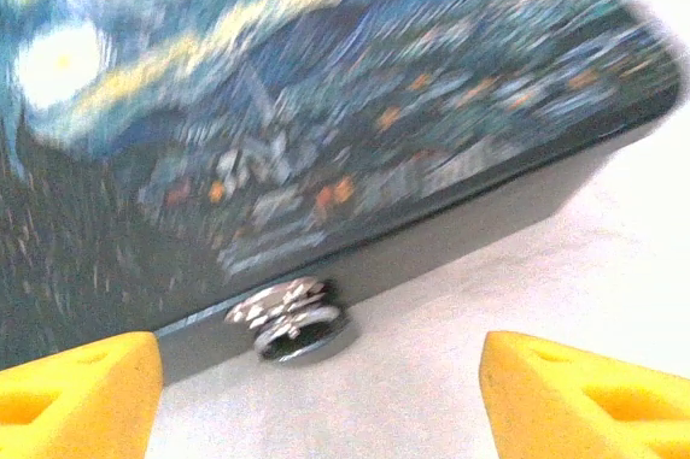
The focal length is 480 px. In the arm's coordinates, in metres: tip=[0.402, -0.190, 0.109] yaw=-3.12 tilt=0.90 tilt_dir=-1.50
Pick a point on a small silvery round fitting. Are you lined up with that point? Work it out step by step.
Small silvery round fitting: at (290, 318)
Going straight down, the gripper lands at: (335, 378)
Gap right in the image ≈ -0.011 m
Gap up in the image ≈ 0.013 m
Image right, in the arm's axes = (cos(yaw), sin(yaw)) = (cos(-3.12), sin(-3.12)) = (-1.000, -0.022)
Image up, in the arm's axes = (-sin(yaw), cos(yaw)) = (0.022, -1.000)
Move = gap right * image right + gap up * image up = -0.011 * (-1.000, -0.022) + 0.013 * (0.022, -1.000) = (0.011, -0.013) m
Target = tip + move = (0.402, -0.190) + (0.011, -0.013) = (0.413, -0.203) m
Length of the move = sqrt(0.011^2 + (-0.013)^2) = 0.017 m
Lined up (within 0.02 m)? 0.017 < 0.02, so yes
